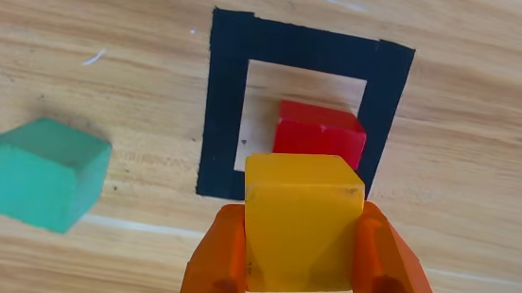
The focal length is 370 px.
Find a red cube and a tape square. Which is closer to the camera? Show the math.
Red cube: at (319, 133), depth ≈ 16.5 cm
Tape square: at (224, 100), depth ≈ 19.9 cm
Compare the depths: 16.5 < 19.9
Answer: red cube
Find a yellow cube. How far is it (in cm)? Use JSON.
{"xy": [301, 214], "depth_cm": 12.5}
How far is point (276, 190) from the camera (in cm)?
12.1
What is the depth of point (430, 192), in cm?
22.3
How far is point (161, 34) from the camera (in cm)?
18.5
